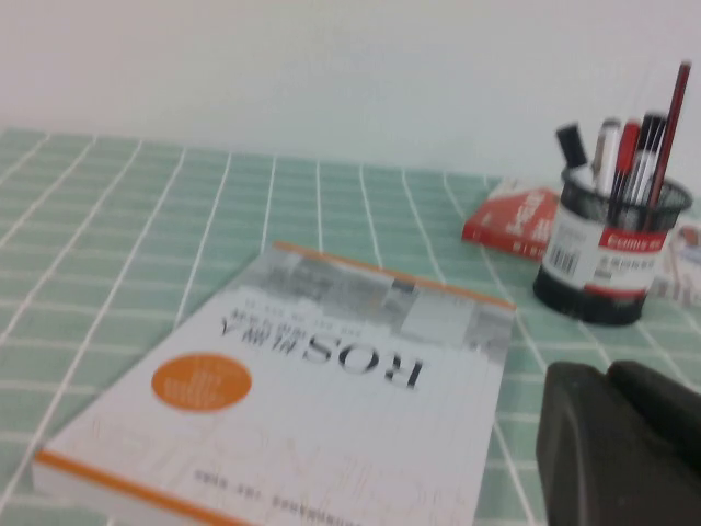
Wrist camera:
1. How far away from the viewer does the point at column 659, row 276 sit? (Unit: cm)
~56.9 cm
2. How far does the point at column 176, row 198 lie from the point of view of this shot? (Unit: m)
~0.633 m
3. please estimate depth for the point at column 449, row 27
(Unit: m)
~0.715 m
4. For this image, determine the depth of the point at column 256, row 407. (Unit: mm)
~345 mm
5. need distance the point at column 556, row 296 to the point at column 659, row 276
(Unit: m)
~0.122 m
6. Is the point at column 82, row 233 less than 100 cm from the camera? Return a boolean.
True
